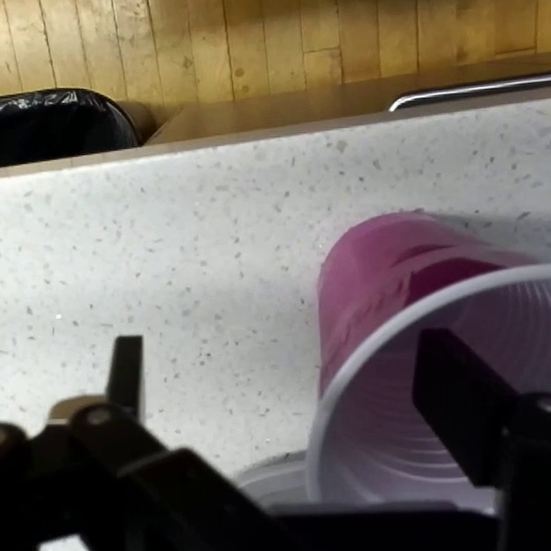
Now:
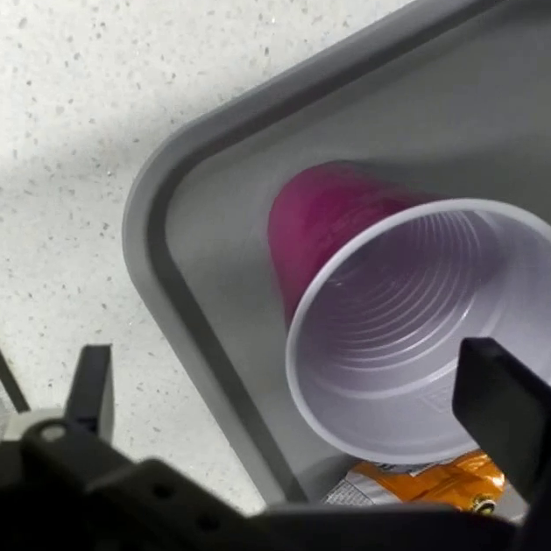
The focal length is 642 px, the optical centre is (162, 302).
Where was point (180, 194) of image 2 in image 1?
hidden
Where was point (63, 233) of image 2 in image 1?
hidden
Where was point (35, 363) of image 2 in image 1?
out of view
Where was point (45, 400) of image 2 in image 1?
out of view
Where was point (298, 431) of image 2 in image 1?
out of view
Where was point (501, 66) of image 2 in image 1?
out of view
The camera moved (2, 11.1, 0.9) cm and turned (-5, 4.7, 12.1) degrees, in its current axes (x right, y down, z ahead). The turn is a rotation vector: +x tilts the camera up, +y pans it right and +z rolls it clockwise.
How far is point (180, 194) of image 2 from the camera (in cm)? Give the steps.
In image 1: hidden, so can't triangulate
Depth by eye ≈ 28.5 cm
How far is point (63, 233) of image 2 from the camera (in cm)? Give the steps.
In image 1: hidden, so can't triangulate
Depth by eye ≈ 30.0 cm
